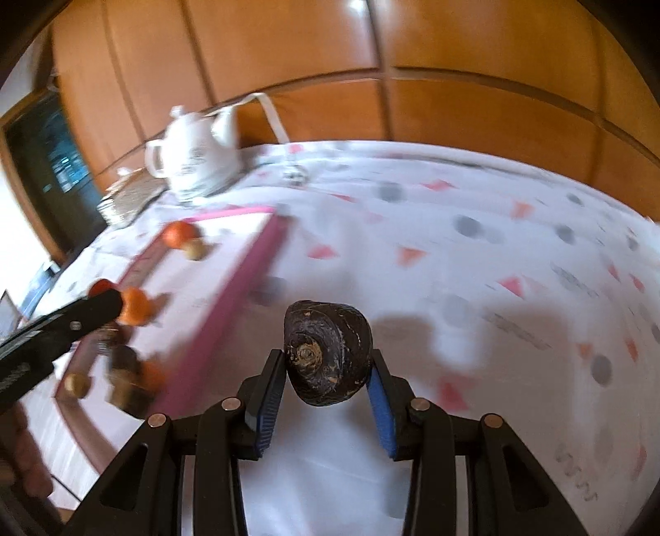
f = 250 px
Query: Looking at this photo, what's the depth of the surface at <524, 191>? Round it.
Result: 0.26 m
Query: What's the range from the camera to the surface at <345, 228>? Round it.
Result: 0.26 m
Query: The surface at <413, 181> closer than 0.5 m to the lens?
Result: yes
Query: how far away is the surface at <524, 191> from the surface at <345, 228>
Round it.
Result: 0.27 m
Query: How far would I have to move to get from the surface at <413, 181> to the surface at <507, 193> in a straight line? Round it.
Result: 0.14 m
